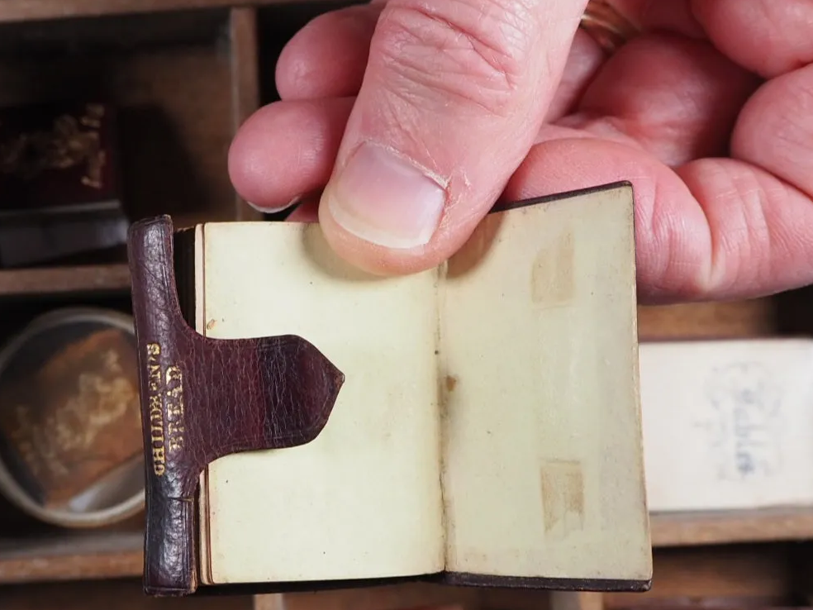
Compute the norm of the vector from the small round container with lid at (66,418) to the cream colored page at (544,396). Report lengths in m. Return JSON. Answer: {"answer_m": 0.112}
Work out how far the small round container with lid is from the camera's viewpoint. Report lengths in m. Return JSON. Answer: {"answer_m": 0.279}
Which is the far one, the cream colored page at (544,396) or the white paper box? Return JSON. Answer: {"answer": "white paper box"}
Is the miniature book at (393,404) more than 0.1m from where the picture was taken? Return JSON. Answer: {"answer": true}
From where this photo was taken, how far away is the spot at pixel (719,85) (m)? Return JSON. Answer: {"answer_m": 0.245}
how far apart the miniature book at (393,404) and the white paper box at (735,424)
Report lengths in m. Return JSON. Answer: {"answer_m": 0.092}
